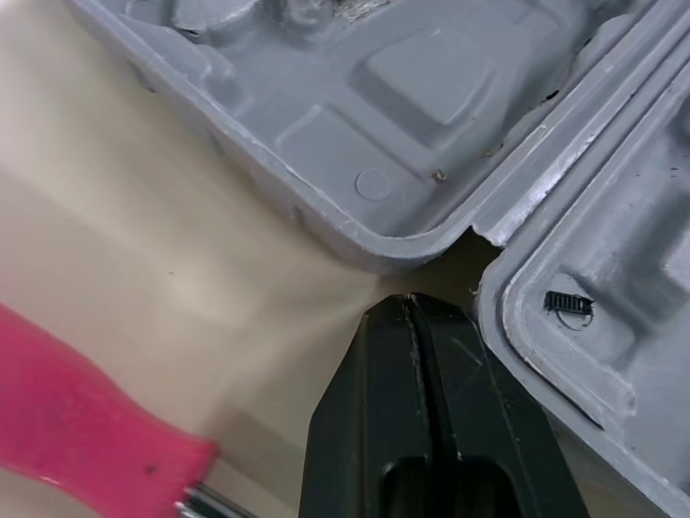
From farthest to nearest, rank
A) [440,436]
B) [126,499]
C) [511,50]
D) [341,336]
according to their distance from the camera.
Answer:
[511,50], [341,336], [126,499], [440,436]

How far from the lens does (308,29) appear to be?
12.6 centimetres

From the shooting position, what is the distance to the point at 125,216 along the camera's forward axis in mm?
111

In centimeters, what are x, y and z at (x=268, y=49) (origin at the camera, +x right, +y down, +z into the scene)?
(-1.9, -5.3, 12.3)

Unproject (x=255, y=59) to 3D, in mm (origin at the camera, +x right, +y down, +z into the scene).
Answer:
(-22, -50, 122)

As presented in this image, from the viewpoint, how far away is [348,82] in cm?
12.2

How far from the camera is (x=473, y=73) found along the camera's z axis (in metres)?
0.121

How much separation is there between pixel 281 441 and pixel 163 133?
3.02 inches

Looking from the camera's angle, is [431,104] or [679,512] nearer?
[679,512]

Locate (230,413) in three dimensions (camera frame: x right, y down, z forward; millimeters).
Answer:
(-22, 30, 96)

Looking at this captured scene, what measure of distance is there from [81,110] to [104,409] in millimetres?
75

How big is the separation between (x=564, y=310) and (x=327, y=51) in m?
0.085

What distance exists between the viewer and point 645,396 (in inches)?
3.74

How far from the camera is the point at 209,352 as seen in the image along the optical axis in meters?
0.101

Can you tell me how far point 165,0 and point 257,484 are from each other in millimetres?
111

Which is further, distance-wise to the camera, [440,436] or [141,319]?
[141,319]

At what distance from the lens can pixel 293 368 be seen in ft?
0.326

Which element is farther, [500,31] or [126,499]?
[500,31]

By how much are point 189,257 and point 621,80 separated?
0.103m

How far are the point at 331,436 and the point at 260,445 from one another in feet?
0.122

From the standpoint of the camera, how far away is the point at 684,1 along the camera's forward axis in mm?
115

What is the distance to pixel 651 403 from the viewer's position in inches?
3.73

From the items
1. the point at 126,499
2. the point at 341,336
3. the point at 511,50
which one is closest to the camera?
the point at 126,499
